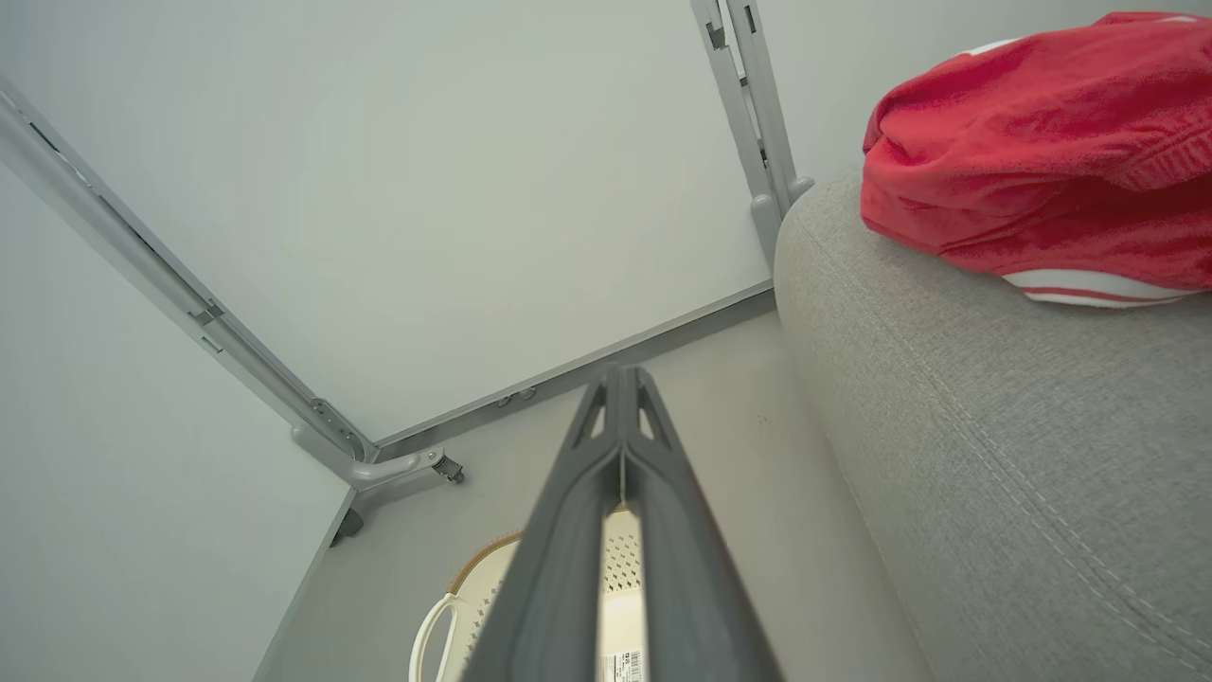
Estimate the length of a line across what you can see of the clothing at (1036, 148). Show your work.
Actual size: about 12.8 cm
Endpoints: (1036, 35), (1036, 299)
Size in the image = 299 - 35 = 264 px
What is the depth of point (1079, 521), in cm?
17.6
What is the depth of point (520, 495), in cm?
82.5
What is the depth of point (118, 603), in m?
0.548
